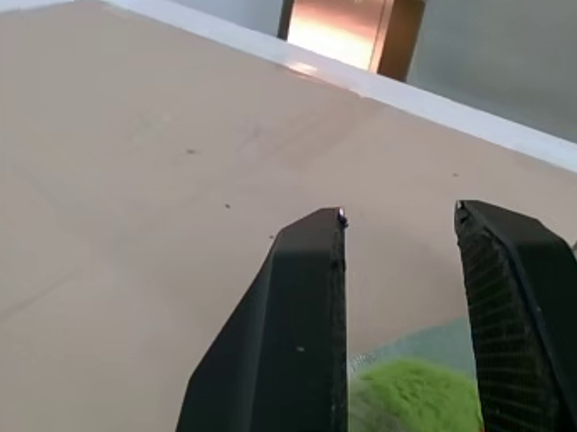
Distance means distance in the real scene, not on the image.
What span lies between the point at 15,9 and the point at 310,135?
0.438 metres

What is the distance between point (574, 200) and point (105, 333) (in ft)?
1.446

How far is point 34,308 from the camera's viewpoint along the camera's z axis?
0.362 metres

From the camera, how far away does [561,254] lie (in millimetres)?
74

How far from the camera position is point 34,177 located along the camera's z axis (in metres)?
0.473

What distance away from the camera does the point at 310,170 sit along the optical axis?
548 millimetres

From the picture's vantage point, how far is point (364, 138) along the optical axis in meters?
0.626

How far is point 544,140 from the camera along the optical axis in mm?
730

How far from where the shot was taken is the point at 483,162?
63.7 centimetres

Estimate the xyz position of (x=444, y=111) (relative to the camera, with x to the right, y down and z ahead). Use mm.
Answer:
(180, -120, 745)

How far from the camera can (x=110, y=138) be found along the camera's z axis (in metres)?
0.540

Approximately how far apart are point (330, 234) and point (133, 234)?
36.1 cm

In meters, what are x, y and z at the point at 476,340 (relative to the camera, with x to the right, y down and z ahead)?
(0.025, 0.016, 0.086)

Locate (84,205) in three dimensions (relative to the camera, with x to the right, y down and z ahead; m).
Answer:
(-0.133, -0.007, 0.451)

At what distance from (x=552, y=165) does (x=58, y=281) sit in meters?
0.500

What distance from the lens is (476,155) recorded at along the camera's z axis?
652 mm

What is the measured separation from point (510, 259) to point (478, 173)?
0.559m

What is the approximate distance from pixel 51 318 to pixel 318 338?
318mm
